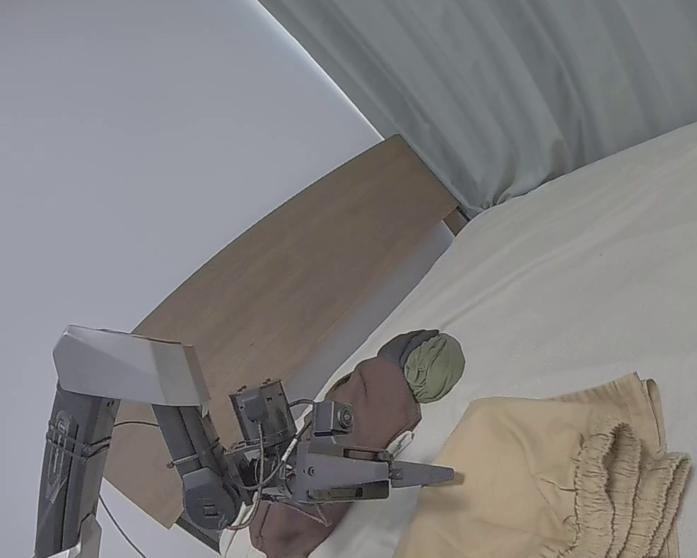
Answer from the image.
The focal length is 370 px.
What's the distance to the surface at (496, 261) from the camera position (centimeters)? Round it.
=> around 83 centimeters
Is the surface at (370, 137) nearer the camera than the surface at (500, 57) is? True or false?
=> false
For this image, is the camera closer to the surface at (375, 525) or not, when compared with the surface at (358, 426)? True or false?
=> true
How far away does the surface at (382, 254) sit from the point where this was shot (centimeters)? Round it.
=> around 130 centimeters
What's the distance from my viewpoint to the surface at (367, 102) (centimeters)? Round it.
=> around 151 centimeters
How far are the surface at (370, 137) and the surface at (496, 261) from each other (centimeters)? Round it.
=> around 94 centimeters
